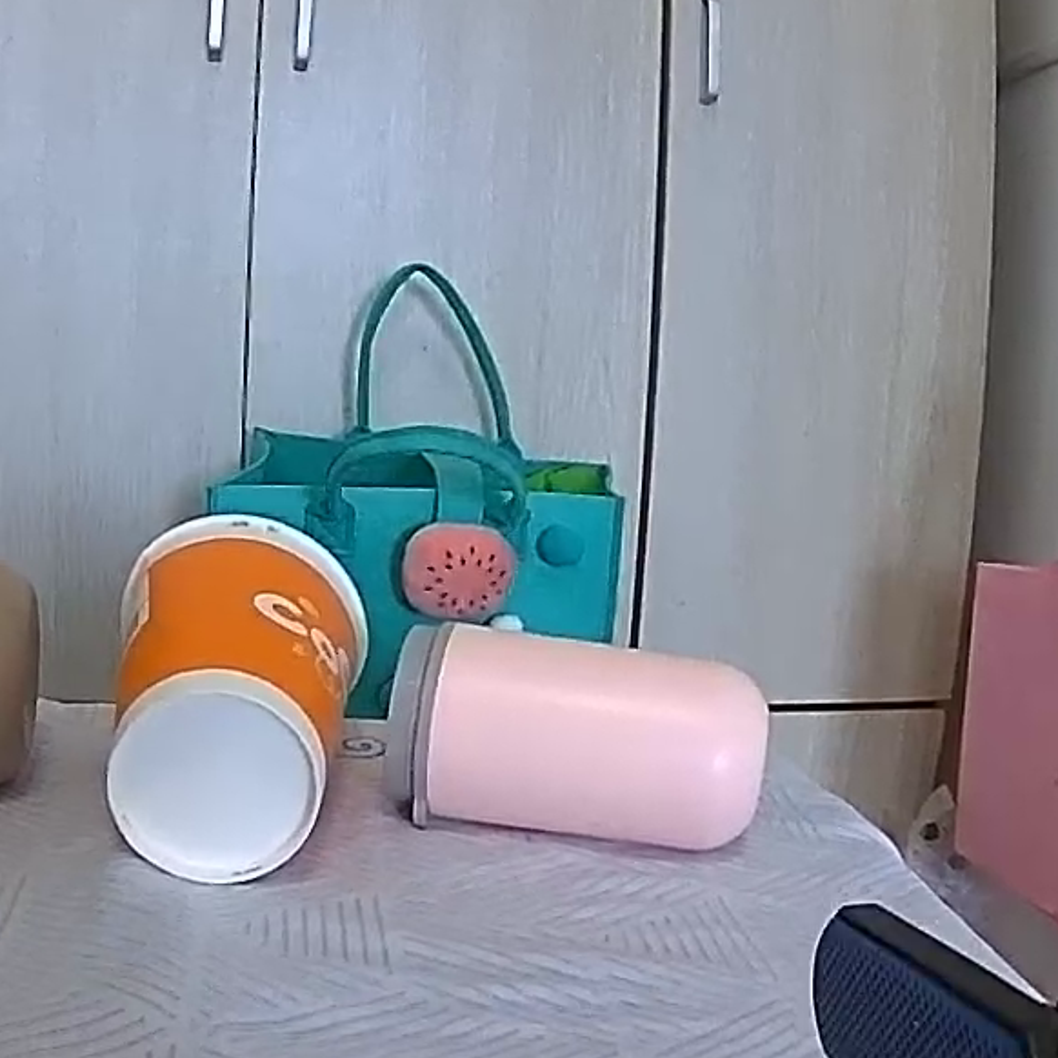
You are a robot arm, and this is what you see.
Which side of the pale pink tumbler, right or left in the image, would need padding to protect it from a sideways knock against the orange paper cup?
left
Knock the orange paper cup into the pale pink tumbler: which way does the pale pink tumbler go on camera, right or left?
right
